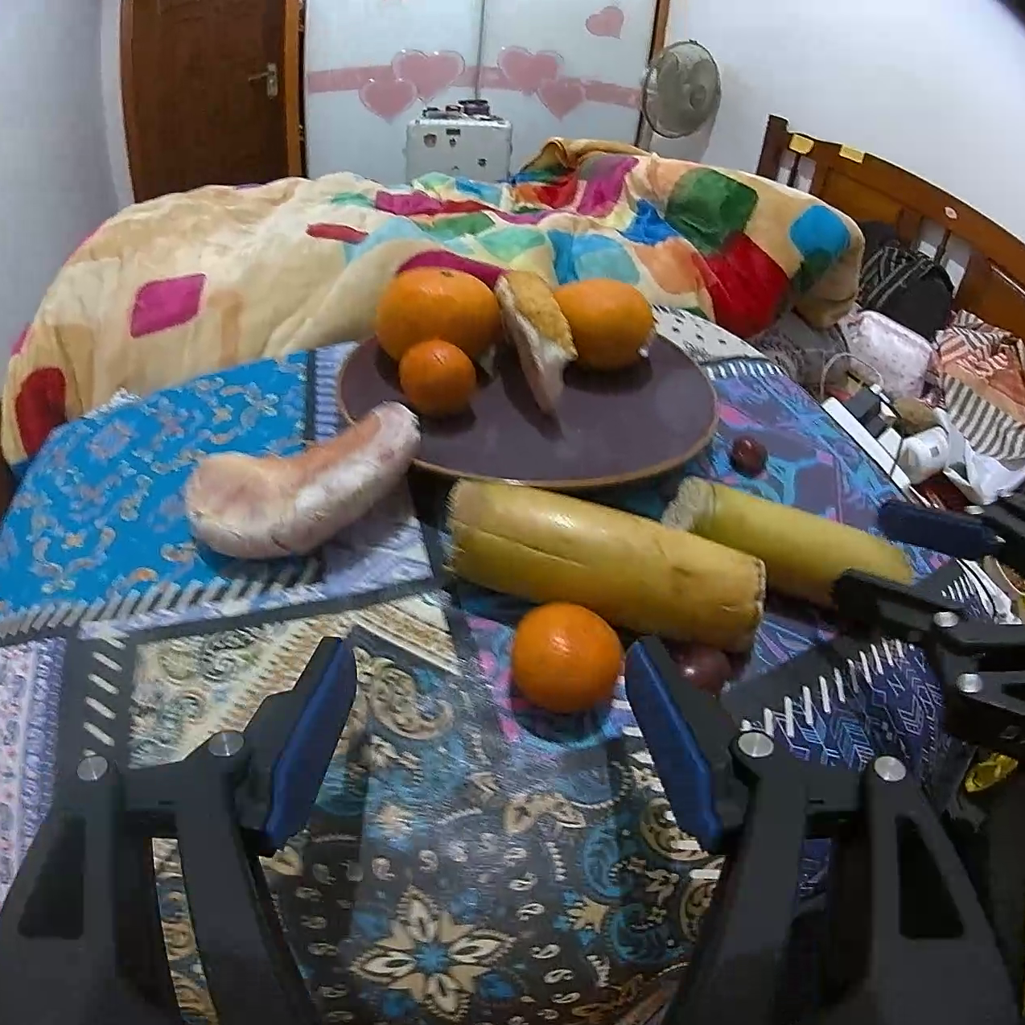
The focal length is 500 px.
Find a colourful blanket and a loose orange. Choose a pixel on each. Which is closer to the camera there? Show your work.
Colourful blanket: pixel (347, 234), depth ≈ 53.8 cm
Loose orange: pixel (566, 656), depth ≈ 13.0 cm
Depths: 13.0 < 53.8
Answer: loose orange
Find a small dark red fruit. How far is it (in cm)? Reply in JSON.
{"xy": [704, 665], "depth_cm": 13.8}
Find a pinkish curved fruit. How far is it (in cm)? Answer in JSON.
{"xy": [298, 502], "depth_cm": 16.4}
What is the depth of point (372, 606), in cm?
16.8
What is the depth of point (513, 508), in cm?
15.5
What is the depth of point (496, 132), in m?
1.282
